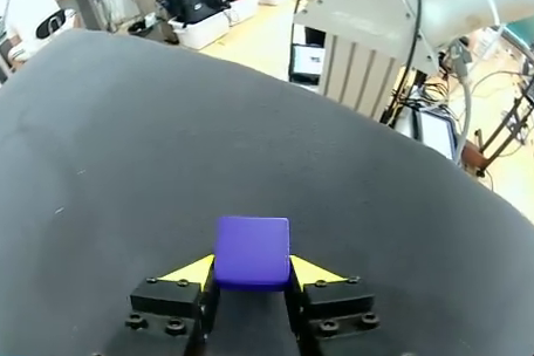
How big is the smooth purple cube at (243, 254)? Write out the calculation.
Real size: about 3.0 cm
Edges: (214, 254), (289, 254)
Size in the image = 289 - 214 = 75 px
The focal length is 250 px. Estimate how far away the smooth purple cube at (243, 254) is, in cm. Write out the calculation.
Distance from the camera = focal length * real size / size in the image = 250 * 3.0 / 75 = 10.0 cm
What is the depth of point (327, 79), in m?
0.502
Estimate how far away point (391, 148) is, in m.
0.166
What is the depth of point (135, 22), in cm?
148.0
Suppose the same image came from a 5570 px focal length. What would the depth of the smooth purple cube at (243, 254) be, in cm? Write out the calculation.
Distance from the camera = focal length * real size / size in the image = 5570 * 3.0 / 75 = 222.8 cm
